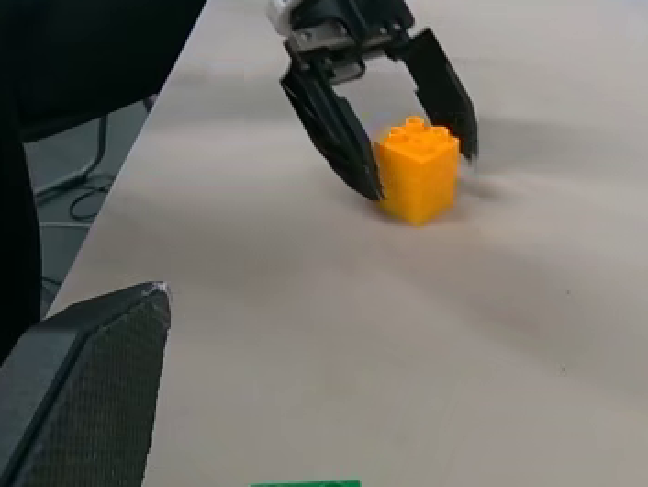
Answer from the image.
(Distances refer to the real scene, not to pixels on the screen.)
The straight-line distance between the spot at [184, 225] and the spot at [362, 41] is 118 mm.
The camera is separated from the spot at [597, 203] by 359 mm.
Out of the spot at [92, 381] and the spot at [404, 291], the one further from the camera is the spot at [404, 291].
